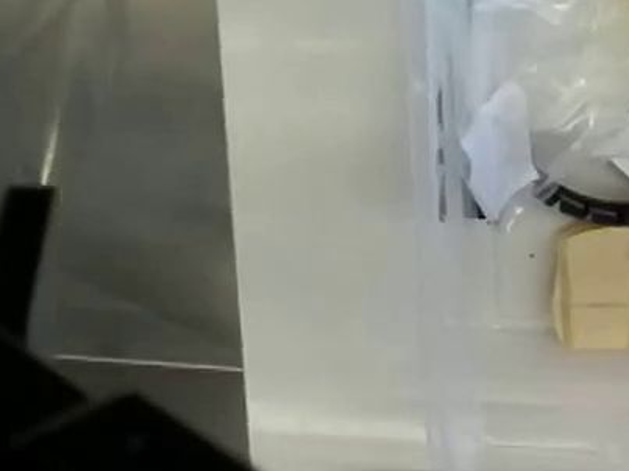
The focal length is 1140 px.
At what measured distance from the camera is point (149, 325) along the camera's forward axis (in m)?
0.83

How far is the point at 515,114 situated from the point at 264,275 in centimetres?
15.7

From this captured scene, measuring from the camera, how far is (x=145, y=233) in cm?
77.7

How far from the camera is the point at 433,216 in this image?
0.53 m

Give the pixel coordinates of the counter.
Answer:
[317,17]

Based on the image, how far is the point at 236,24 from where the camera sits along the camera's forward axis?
1.584ft

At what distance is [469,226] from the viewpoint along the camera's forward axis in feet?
1.77

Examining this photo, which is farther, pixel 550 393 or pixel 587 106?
pixel 550 393

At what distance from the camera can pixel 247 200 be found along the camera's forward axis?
1.761 ft

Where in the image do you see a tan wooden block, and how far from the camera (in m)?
[606,287], 0.546 m

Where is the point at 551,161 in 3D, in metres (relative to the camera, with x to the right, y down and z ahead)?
(0.096, -0.032, 0.490)

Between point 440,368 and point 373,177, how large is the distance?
0.12 m

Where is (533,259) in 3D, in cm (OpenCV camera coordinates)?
(9.7, 1.0, 54.5)

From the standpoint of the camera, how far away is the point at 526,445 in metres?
0.61

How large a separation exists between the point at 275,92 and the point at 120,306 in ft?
1.18

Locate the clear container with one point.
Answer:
[498, 337]

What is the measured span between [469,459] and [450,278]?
0.393ft

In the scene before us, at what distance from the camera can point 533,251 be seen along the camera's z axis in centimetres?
54.2
